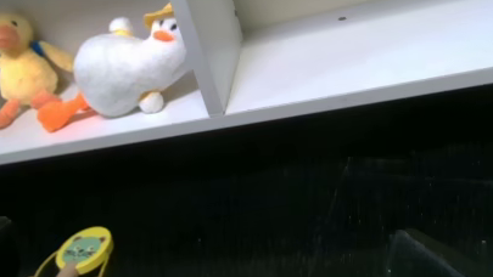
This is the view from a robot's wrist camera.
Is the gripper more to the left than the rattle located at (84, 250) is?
no
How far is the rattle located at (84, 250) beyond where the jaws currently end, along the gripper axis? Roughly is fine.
Close to 7in.
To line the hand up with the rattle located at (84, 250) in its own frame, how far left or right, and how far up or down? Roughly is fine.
It's 4in left and 8in down.
